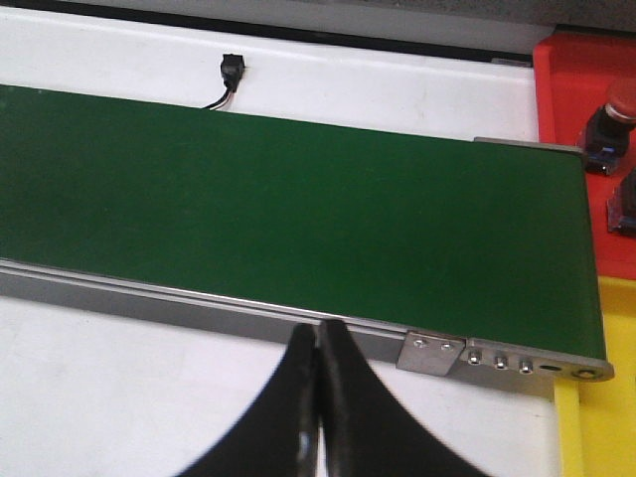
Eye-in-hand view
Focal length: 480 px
how much to nudge the hand left or right for the yellow tray at pixel (597,411)
Answer in millimeters.
Answer:
The lateral offset of the yellow tray at pixel (597,411) from the gripper fingertips is 181 millimeters to the right.
So how far away from us is the yellow tray at pixel (597,411) in this picture? Answer in millimeters.
Answer:
From where the picture was taken, the yellow tray at pixel (597,411) is about 320 millimeters away.
